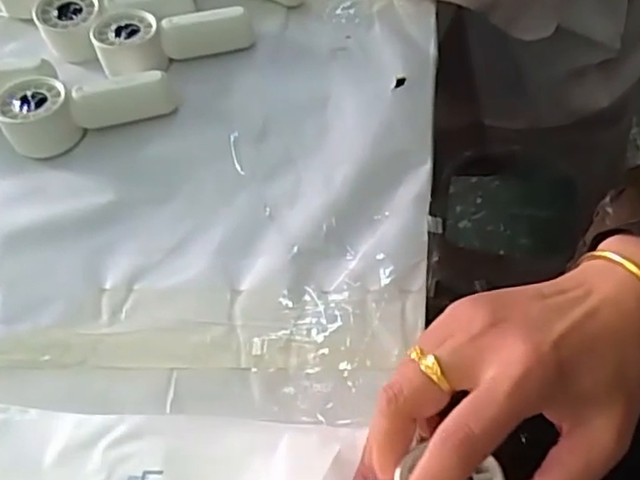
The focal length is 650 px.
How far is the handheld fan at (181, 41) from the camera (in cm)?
48.2
